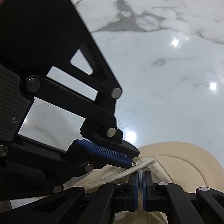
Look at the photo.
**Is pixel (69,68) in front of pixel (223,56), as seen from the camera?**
yes

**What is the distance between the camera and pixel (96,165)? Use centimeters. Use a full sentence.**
The depth of pixel (96,165) is 13.1 centimeters.

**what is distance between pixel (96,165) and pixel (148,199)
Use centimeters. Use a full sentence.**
Between pixel (96,165) and pixel (148,199), the distance is 4.8 centimeters.

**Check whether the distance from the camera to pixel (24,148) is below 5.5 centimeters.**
no

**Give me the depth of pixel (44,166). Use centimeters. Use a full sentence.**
The depth at pixel (44,166) is 10.7 centimeters.

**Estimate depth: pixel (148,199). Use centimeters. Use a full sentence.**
The camera sees pixel (148,199) at a depth of 9.6 centimeters.

